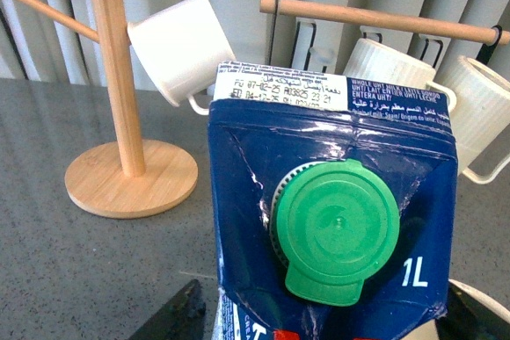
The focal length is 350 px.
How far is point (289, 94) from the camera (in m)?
0.089
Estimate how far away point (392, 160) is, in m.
0.084
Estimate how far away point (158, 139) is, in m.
0.436
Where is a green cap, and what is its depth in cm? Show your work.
Position in the image: (337, 210)
Edge pixels: (328, 161), (350, 304)
Apparent size = √((350 − 328)² + (304 − 161)²) = 145 px
Actual size ≈ 3.2 cm
Distance = focal length × actual size ÷ apparent size = 350 × 3.2 ÷ 145 = 7.7 cm
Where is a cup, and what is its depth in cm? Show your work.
Position in the image: (180, 43)
Edge pixels: (150, 77), (228, 41)
Apparent size = √((228 − 150)² + (77 − 41)²) = 86 px
Actual size ≈ 6.6 cm
Distance = focal length × actual size ÷ apparent size = 350 × 6.6 ÷ 86 = 26.9 cm
